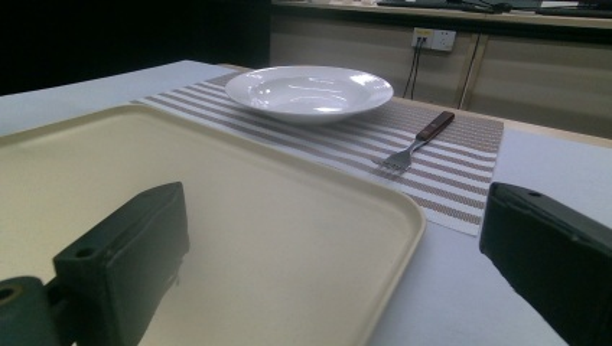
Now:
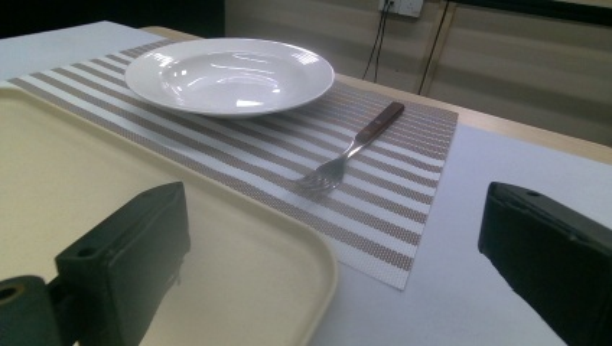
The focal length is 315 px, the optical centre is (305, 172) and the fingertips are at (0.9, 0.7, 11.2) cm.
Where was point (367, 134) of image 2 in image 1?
[426, 133]
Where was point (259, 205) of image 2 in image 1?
[350, 177]
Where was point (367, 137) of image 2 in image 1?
[426, 136]
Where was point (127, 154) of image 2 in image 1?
[236, 148]
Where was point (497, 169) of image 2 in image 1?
[549, 160]
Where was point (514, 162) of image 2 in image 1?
[563, 155]
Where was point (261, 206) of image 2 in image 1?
[352, 178]
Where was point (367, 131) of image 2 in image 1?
[425, 131]
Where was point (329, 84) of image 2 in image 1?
[389, 96]
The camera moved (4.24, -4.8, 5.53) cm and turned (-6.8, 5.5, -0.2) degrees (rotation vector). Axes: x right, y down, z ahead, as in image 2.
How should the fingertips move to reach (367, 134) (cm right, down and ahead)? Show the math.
Same point in image 1: (426, 133)
Lens distortion: small
Corrected for the turn = (426, 133) rotated by (6.8, -5.5, 0.2) degrees = (395, 97)
Parallax in y = 97 − 134 = -37 px
Pixels from centre = 97 − 172 = -75 px
Depth = (focal length × move down − pixels from centre × move ahead) / parallax = (315 × (-4.8) − (-75) × 5.53) / (-37) = (-1512 − (-414.75)) / (-37) = -1097.25 / (-37) = 29.7 cm
Right of the camera = (x − centre x) × depth / focal length = (367 − 305) × 29.7 / 315 = 5.8 cm
Down from the camera = (y − centre y) × depth / focal length = (134 − 172) × 29.7 / 315 = -3.6 cm
Offset = (right, down, depth) − fingertips = (5.8, -3.6, 29.7) − (0.9, 0.7, 11.2) = (4.9, -4.3, 18.5) cm
Between the fingers? no
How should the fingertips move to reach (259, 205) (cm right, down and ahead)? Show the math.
Same point in image 1: (350, 177)
Lens distortion: small
Corrected for the turn = (350, 177) rotated by (6.8, -5.5, 0.2) degrees = (320, 140)
Parallax in y = 140 − 205 = -65 px
Pixels from centre = 140 − 172 = -32 px
Depth = (focal length × move down − pixels from centre × move ahead) / parallax = (315 × (-4.8) − (-32) × 5.53) / (-65) = (-1512 − (-176.96)) / (-65) = -1335.04 / (-65) = 20.5 cm
Right of the camera = (x − centre x) × depth / focal length = (259 − 305) × 20.5 / 315 = -3.0 cm
Down from the camera = (y − centre y) × depth / focal length = (205 − 172) × 20.5 / 315 = 2.1 cm
Offset = (right, down, depth) − fingertips = (-3.0, 2.1, 20.5) − (0.9, 0.7, 11.2) = (-3.9, 1.4, 9.3) cm
Between the fingers? no
